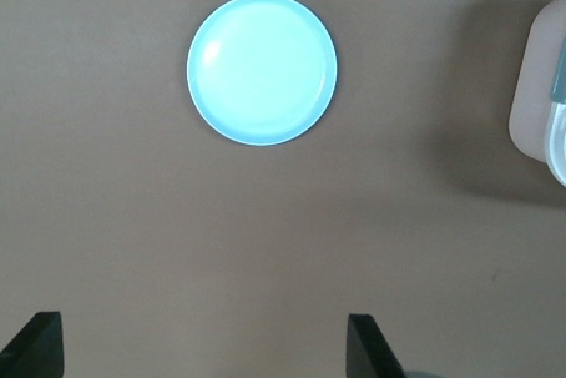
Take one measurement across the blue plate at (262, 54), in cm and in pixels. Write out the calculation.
True span ≈ 18.4 cm
Opposite edges: (187, 69), (335, 69)
Span in the image = 335 − 187 = 148 px
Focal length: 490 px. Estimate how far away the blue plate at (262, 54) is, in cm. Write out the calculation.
Distance from the camera = focal length × true span ÷ span in the image = 490 × 18.4 ÷ 148 = 60.9 cm
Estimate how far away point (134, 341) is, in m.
0.692
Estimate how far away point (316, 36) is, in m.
0.593
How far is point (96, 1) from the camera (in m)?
0.616
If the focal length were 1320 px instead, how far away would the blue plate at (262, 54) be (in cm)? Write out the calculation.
Distance from the camera = focal length × true span ÷ span in the image = 1320 × 18.4 ÷ 148 = 164.1 cm
